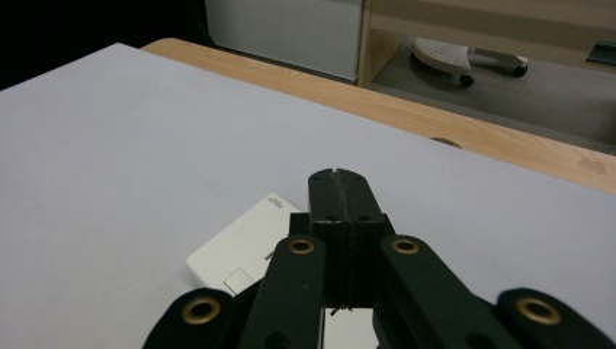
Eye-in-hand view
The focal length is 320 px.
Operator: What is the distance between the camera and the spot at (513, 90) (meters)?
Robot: 1.520 metres
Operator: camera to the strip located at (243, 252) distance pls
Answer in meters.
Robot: 0.217 metres
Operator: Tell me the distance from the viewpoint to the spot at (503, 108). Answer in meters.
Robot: 1.413 metres
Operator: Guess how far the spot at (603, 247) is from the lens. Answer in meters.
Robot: 0.243 metres
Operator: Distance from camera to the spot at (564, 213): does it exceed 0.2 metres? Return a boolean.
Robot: True
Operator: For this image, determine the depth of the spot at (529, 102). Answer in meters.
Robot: 1.449 metres
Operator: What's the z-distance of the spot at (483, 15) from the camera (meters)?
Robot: 1.115 metres
